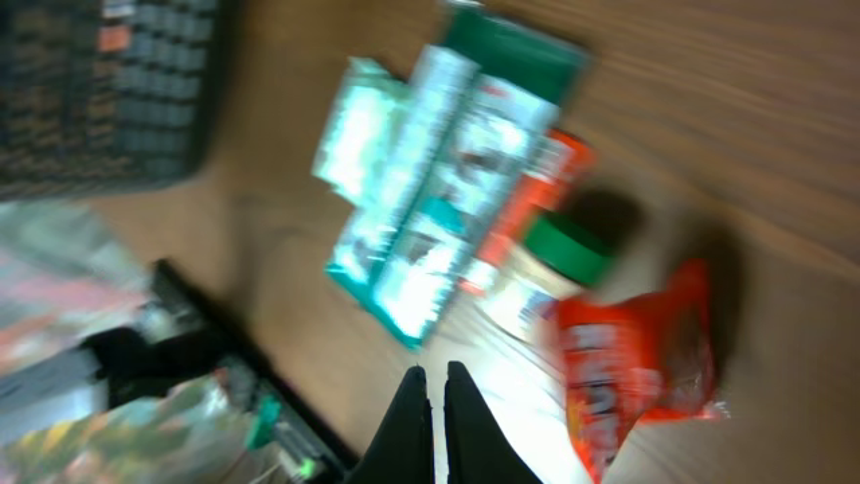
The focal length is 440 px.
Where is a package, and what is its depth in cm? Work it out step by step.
Pixel: (562, 162)
Endpoints: (478, 294), (575, 140)
Size in pixels = √((575 − 478)² + (294 − 140)²) = 182 px
True size ≈ 15.0 cm
Distance = focal length × true size ÷ size in pixels = 440 × 15.0 ÷ 182 = 36.3 cm
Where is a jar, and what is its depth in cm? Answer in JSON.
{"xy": [556, 262], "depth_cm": 28.9}
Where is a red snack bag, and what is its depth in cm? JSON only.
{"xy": [634, 342], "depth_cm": 21.9}
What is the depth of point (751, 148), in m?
0.278
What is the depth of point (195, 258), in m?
0.665
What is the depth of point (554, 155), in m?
0.342
